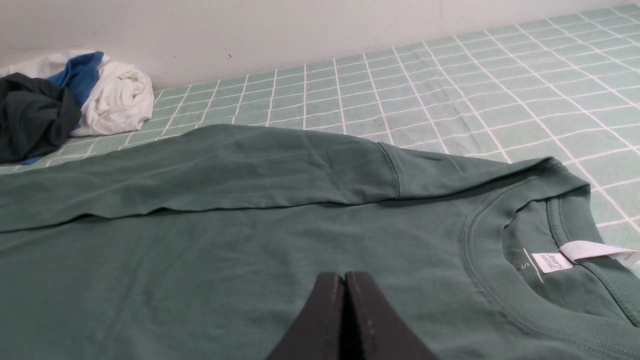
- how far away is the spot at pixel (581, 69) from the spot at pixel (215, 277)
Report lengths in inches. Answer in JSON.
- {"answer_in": 18.6}
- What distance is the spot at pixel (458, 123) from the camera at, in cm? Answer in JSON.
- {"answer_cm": 48.2}
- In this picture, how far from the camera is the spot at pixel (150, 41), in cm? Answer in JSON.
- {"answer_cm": 72.8}
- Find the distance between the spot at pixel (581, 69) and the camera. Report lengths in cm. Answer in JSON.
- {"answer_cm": 53.4}
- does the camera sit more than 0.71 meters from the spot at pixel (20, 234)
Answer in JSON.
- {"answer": false}
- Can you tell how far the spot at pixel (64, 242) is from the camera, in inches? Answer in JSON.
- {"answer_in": 16.7}
